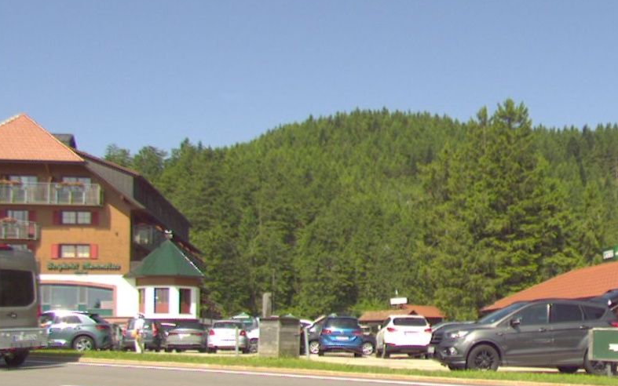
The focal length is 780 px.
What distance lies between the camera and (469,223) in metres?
64.2

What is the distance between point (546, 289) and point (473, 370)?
1685 inches

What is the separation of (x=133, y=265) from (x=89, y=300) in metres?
8.41

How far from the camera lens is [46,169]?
73.7 m

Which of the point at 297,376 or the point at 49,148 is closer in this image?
the point at 297,376

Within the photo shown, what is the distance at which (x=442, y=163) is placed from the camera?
75.9 meters

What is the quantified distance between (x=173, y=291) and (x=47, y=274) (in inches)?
2076

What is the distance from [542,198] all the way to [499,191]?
3.69 m

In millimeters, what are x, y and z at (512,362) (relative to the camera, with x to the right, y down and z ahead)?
(4213, 3402, 15688)

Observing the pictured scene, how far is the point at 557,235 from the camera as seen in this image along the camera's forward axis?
6708 cm

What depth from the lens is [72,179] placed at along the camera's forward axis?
74.1 m

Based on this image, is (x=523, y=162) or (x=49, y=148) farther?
(x=49, y=148)

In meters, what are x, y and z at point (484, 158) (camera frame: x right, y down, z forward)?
(15.37, -3.09, 67.86)

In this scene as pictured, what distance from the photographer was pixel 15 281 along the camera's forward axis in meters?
18.5

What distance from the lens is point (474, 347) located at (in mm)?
15890

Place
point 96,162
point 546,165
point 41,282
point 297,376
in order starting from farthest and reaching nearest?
point 96,162 → point 546,165 → point 41,282 → point 297,376

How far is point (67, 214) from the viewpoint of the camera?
73.7 metres

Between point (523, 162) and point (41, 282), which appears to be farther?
point (523, 162)

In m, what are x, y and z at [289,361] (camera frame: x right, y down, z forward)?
(-0.39, 3.57, 17.19)

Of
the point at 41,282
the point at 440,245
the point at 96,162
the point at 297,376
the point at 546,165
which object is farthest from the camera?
the point at 96,162

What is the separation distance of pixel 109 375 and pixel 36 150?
59.6m

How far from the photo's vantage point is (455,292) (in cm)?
6186

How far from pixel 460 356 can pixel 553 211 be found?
185 feet
